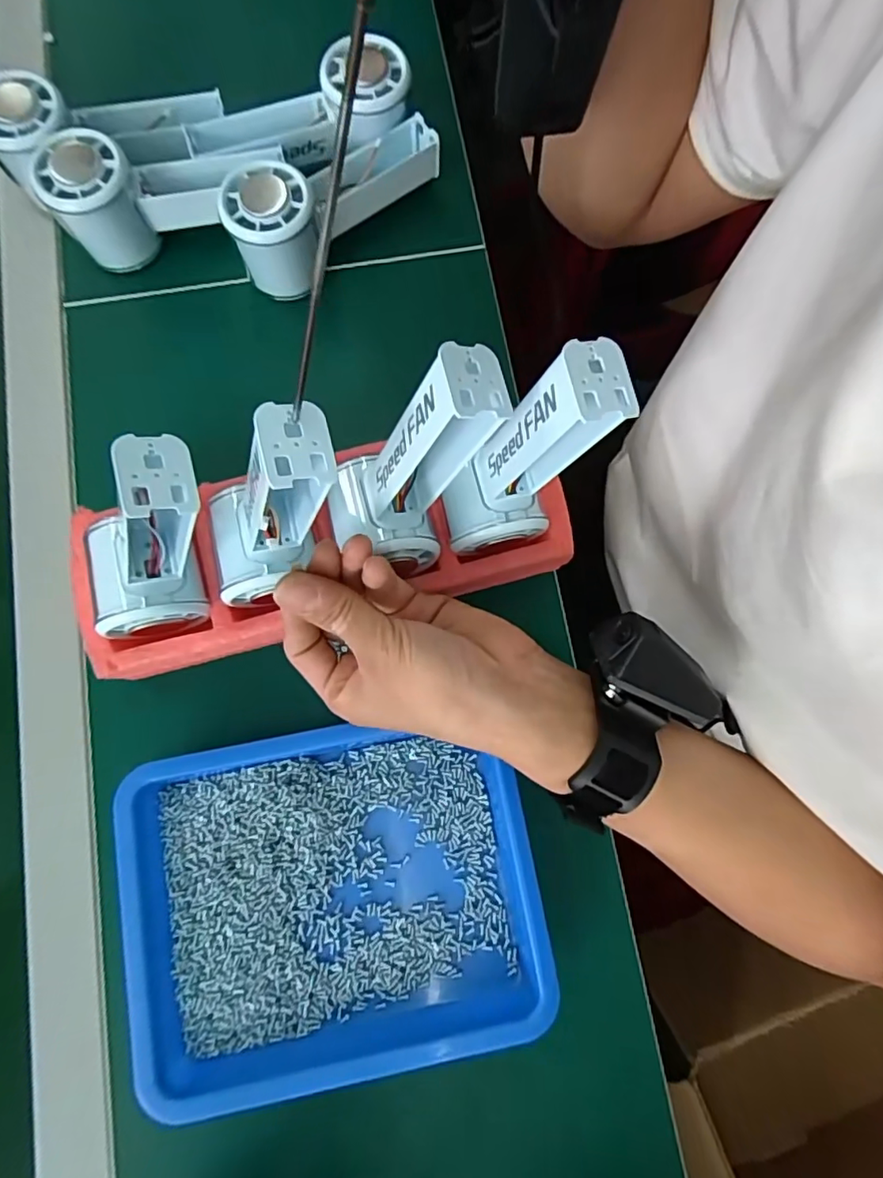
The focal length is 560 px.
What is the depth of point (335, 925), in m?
0.29
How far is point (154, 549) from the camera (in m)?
0.23
